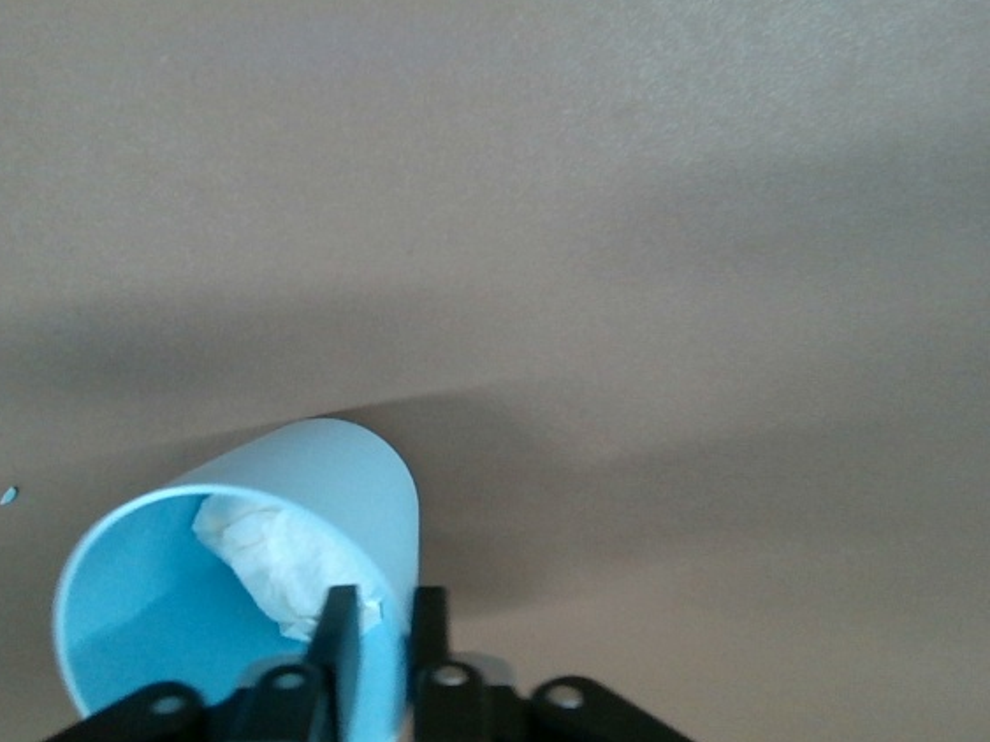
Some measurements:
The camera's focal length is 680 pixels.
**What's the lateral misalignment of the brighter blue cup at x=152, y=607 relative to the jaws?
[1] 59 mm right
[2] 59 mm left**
2

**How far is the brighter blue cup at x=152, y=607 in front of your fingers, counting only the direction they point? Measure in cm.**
0.7 cm

